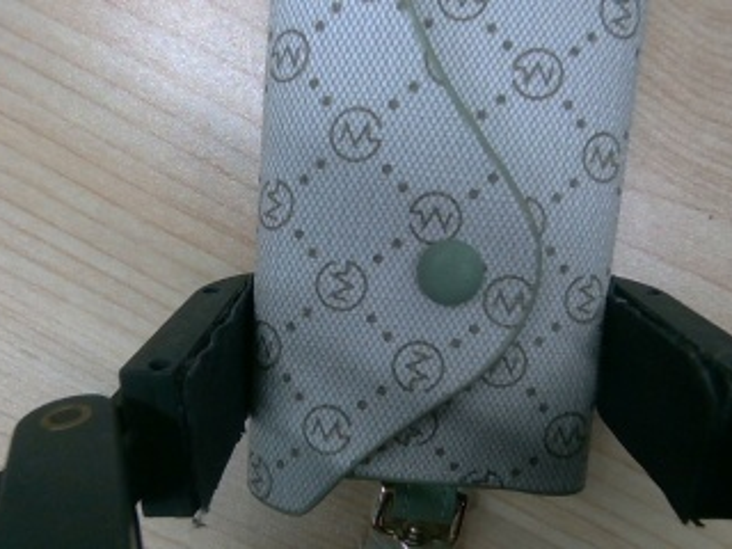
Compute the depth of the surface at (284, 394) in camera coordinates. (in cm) 7.5 cm
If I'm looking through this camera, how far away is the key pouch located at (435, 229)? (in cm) 6.8 cm
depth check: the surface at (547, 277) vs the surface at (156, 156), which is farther the surface at (156, 156)
